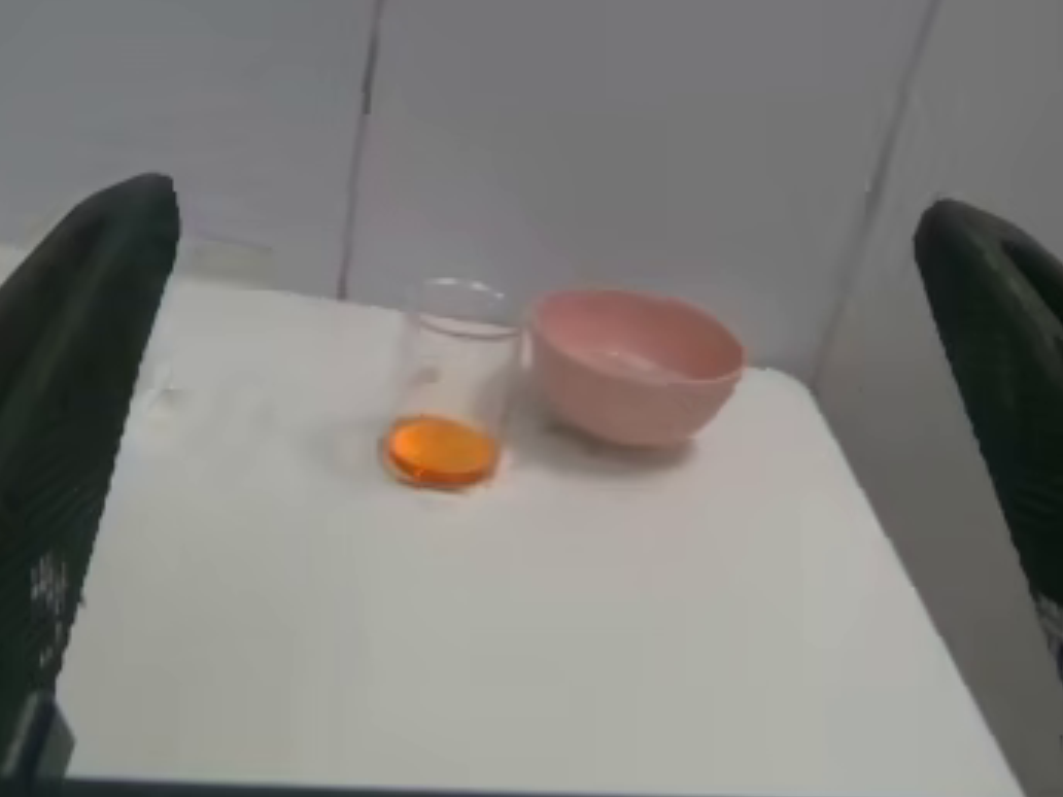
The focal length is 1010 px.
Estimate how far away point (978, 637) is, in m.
0.906
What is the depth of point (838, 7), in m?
0.724
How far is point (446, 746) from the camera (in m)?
0.430
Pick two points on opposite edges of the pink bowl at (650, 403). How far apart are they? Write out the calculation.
True size ≈ 15.3 cm
Opposite edges: (529, 369), (740, 369)
Size in the image = 740 − 529 = 211 px
